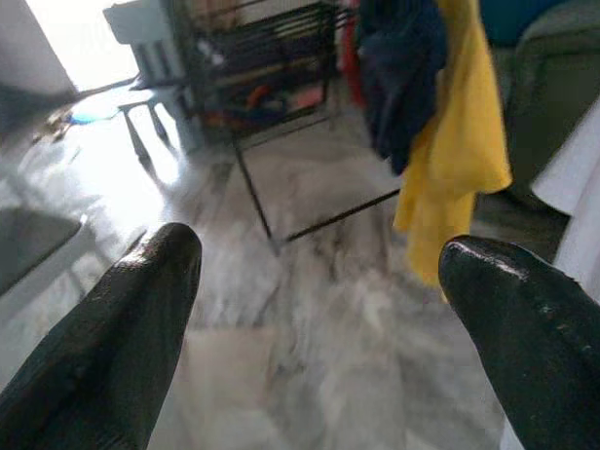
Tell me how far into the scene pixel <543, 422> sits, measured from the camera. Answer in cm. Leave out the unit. 6.7
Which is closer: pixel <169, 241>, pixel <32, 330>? pixel <169, 241>
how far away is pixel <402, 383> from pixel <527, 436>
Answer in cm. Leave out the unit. 84.5
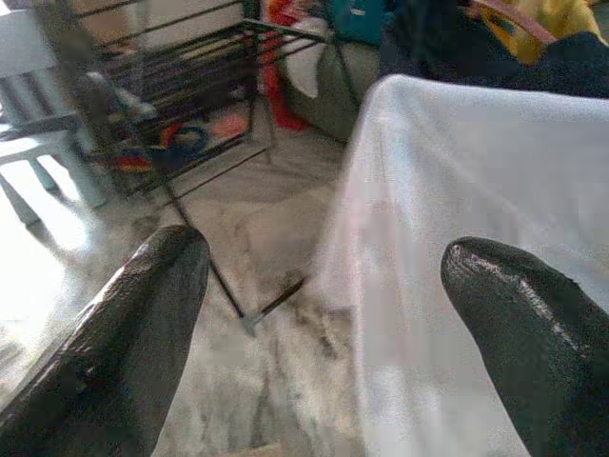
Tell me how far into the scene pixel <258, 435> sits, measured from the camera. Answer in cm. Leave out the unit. 78.5
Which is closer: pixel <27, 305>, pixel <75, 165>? pixel <27, 305>
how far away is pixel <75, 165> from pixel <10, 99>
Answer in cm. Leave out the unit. 30.8
